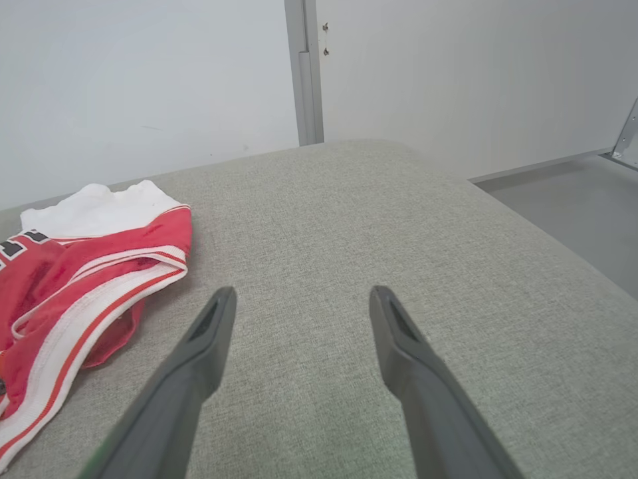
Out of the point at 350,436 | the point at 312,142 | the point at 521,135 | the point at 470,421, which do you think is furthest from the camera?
the point at 521,135

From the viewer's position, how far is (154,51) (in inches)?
18.29

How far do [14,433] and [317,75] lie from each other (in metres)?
0.654

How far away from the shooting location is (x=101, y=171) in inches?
20.50

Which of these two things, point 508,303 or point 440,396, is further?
point 508,303

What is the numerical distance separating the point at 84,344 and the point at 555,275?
309 millimetres

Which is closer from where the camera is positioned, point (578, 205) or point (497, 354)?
point (497, 354)

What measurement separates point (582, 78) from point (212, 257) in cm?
106.9

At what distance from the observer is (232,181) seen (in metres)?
0.368

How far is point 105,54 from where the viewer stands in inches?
17.40

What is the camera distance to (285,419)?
0.169 m

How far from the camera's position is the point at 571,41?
78.7 cm

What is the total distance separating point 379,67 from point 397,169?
0.383 meters

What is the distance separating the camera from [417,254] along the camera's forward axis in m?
0.261

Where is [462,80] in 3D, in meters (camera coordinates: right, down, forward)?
(0.321, -0.356, 0.748)

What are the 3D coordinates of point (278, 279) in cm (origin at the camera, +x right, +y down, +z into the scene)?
(-3.0, 3.0, 23.8)

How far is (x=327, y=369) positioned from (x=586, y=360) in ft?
0.475

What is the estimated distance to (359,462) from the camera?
0.155 metres

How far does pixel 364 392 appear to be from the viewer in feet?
0.583

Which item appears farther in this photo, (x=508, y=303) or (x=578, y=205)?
(x=578, y=205)

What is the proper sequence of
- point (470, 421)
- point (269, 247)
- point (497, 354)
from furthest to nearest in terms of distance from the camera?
1. point (269, 247)
2. point (497, 354)
3. point (470, 421)

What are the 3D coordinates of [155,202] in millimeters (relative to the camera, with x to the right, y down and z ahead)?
(-164, -37, 315)

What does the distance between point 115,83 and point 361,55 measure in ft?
1.459
